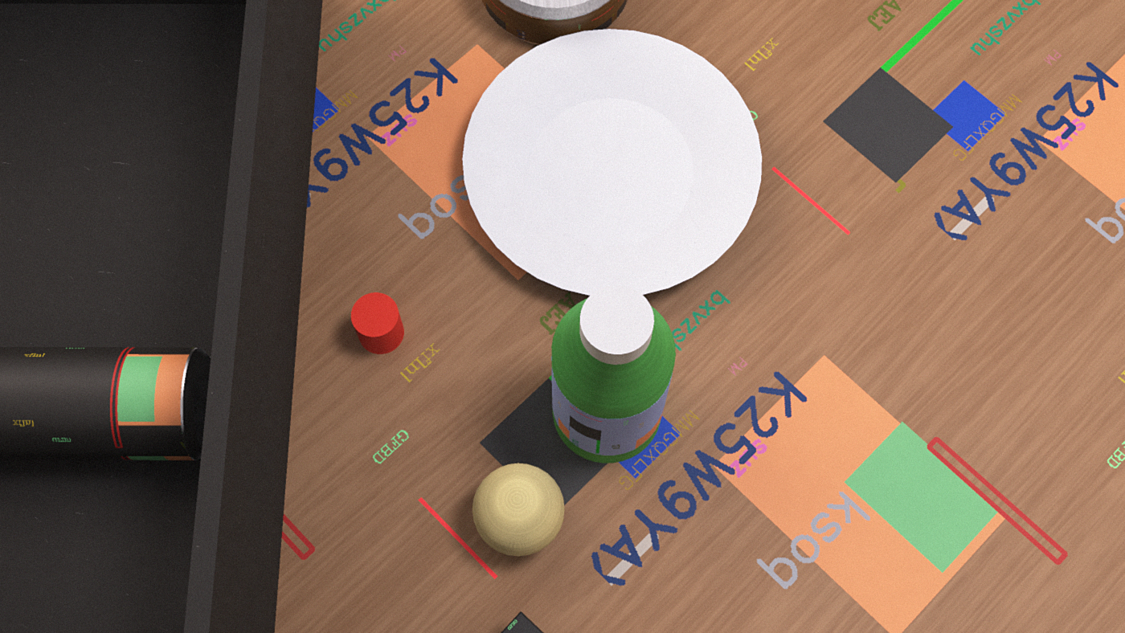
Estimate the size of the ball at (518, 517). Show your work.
True size ≈ 4.1 cm
Edges: (518, 463), (518, 555)
Size in pixels = 555 − 463 = 92 px
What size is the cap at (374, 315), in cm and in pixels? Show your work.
True size ≈ 3.1 cm
Edges: (367, 294), (387, 352)
Size in pixels = √((387 − 367)² + (352 − 294)²) = 61 px
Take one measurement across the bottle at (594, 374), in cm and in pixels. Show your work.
True size ≈ 5.1 cm
Edges: (552, 374), (672, 374)
Size in pixels = 672 − 552 = 120 px
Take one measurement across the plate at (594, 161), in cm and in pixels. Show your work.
True size ≈ 15.4 cm
Edges: (463, 161), (761, 161)
Size in pixels = 761 − 463 = 298 px
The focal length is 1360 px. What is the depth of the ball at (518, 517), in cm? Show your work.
Distance from the camera = focal length × true size ÷ size in pixels = 1360 × 4.1 ÷ 92 = 60.6 cm
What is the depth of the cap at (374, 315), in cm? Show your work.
Distance from the camera = focal length × true size ÷ size in pixels = 1360 × 3.1 ÷ 61 = 69.1 cm
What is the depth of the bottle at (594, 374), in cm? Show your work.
Distance from the camera = focal length × true size ÷ size in pixels = 1360 × 5.1 ÷ 120 = 57.8 cm
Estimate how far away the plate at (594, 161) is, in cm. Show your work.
Distance from the camera = focal length × true size ÷ size in pixels = 1360 × 15.4 ÷ 298 = 70.3 cm
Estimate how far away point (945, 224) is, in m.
0.707
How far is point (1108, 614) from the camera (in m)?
0.636
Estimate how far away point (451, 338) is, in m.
0.684
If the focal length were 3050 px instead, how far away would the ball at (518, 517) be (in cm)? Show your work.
Distance from the camera = focal length × true size ÷ size in pixels = 3050 × 4.1 ÷ 92 = 135.9 cm
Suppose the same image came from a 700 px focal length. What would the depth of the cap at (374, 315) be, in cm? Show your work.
Distance from the camera = focal length × true size ÷ size in pixels = 700 × 3.1 ÷ 61 = 35.6 cm
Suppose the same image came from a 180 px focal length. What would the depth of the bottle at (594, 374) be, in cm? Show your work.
Distance from the camera = focal length × true size ÷ size in pixels = 180 × 5.1 ÷ 120 = 7.6 cm
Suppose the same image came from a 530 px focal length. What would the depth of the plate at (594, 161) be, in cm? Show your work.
Distance from the camera = focal length × true size ÷ size in pixels = 530 × 15.4 ÷ 298 = 27.4 cm
